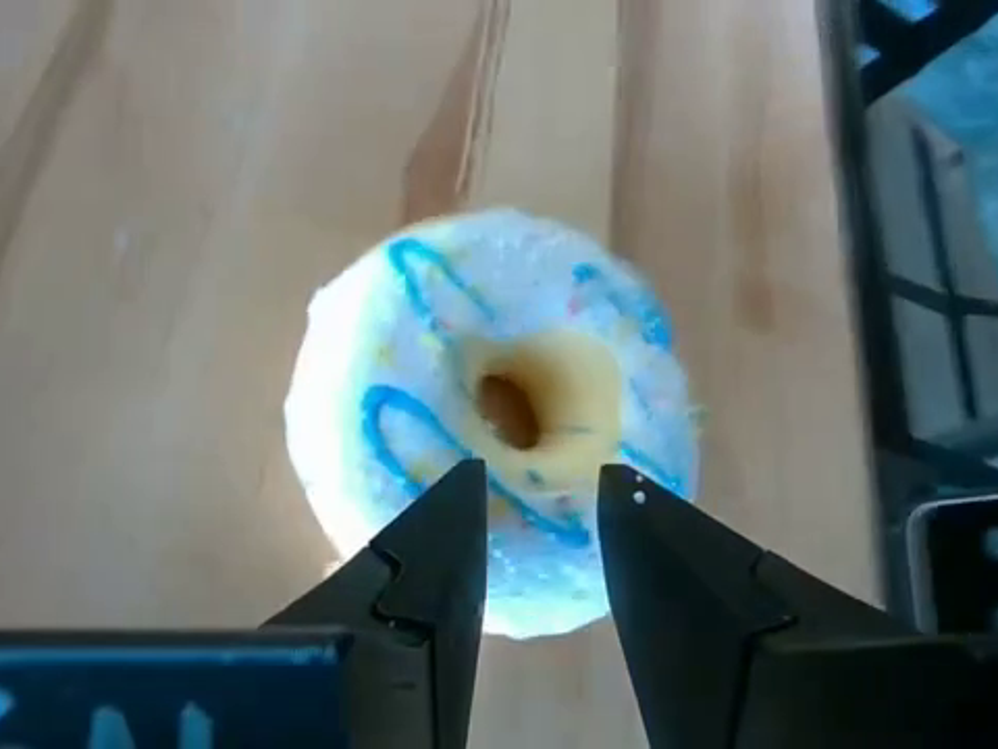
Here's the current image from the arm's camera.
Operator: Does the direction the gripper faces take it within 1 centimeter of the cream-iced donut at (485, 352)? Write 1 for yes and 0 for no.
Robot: 0
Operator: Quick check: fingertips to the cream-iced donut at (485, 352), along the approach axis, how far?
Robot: Estimated 0.022 meters.
